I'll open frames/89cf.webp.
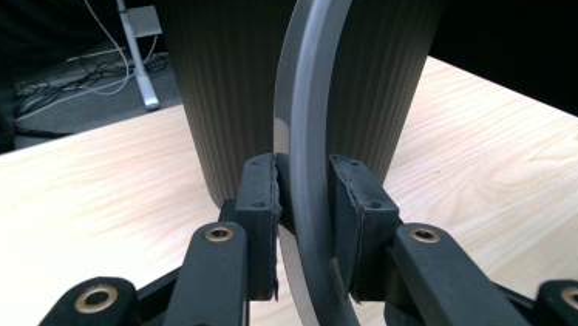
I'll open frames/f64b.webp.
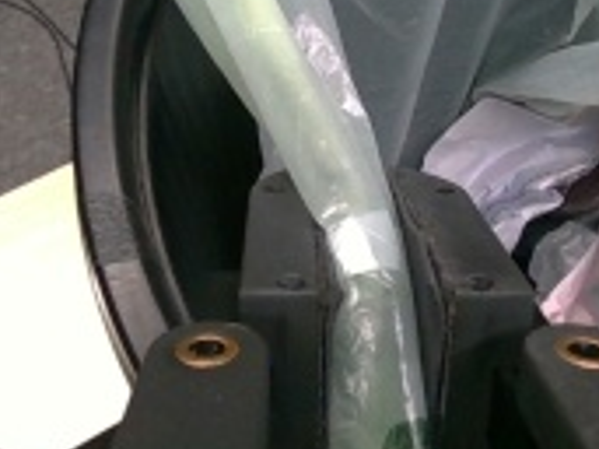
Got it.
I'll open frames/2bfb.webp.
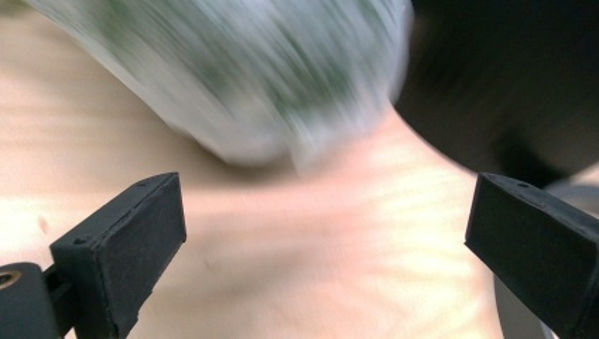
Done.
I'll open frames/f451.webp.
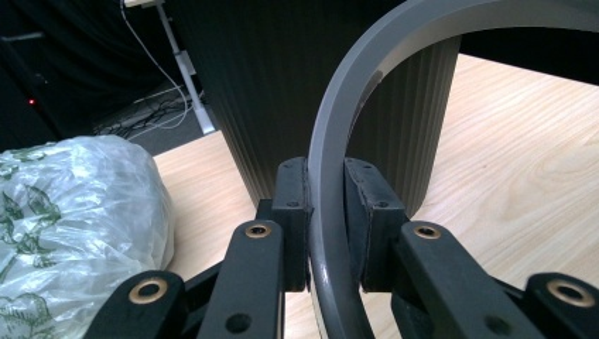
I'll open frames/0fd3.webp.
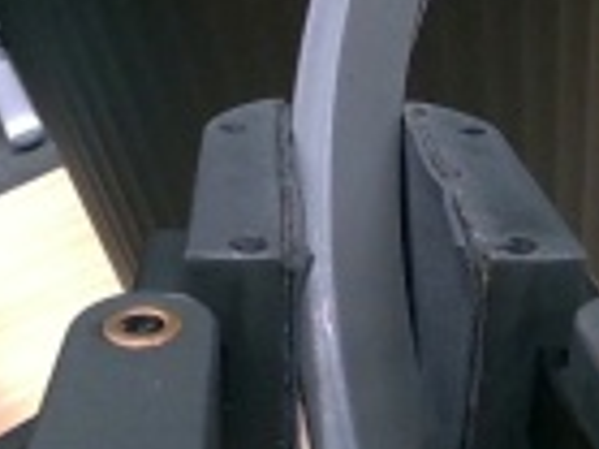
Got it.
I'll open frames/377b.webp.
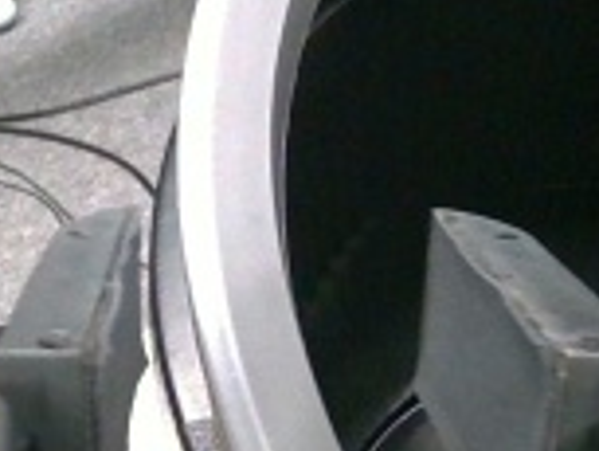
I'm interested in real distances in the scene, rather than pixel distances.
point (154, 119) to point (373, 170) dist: 1.195 meters
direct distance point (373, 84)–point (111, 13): 1.428 meters
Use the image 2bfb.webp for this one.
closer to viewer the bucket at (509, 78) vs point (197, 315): point (197, 315)
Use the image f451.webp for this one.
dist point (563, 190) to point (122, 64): 2.171 meters
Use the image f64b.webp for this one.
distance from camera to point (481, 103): 0.279 meters
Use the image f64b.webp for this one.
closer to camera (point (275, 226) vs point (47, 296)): point (275, 226)
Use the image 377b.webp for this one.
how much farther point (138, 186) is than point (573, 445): 1.256 meters
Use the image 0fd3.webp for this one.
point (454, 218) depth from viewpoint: 0.081 meters
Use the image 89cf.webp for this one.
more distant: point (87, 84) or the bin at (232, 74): point (87, 84)
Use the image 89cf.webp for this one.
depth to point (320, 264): 0.083 meters
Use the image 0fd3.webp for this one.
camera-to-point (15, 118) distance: 1.778 meters
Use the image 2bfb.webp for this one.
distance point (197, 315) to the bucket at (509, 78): 0.213 meters
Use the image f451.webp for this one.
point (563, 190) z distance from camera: 0.290 meters
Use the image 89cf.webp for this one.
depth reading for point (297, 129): 0.079 meters
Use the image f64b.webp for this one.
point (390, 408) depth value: 0.081 meters
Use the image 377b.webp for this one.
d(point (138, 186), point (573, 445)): 1.290 meters
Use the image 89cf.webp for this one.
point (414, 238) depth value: 0.066 meters
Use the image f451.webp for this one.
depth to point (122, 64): 1.869 meters
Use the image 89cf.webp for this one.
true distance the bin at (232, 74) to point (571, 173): 0.393 meters
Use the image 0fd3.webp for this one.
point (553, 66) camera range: 0.217 meters
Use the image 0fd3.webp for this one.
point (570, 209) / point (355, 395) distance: 0.178 meters
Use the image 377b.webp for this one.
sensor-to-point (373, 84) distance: 0.245 meters
